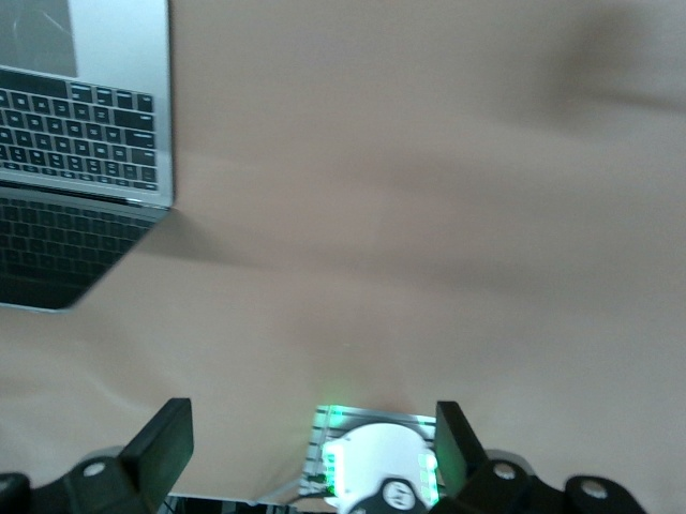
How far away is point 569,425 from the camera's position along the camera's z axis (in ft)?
2.172

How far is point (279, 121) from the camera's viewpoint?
429 mm

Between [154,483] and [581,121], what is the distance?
48.7 cm

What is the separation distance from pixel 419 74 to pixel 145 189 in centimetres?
31.5

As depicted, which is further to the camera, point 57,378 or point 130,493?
point 57,378

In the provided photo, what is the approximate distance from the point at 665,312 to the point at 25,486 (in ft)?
2.249

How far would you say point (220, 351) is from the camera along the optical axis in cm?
57.4

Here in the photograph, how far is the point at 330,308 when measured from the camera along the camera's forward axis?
0.543 metres

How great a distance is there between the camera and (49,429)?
0.645 meters

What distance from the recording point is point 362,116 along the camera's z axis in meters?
0.428

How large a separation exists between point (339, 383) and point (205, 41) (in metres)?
0.464

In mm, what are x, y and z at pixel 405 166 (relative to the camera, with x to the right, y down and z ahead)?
(66, -101, 454)

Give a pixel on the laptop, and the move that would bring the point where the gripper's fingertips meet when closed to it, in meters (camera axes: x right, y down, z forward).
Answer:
[102,139], offset (-0.241, -0.183, 0.262)

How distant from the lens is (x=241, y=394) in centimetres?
61.4

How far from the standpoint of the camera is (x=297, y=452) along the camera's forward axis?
0.680 metres

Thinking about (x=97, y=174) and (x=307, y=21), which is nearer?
(x=307, y=21)

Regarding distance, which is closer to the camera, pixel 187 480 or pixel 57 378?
pixel 57 378

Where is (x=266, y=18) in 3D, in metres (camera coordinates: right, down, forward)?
(-0.074, -0.224, 0.384)
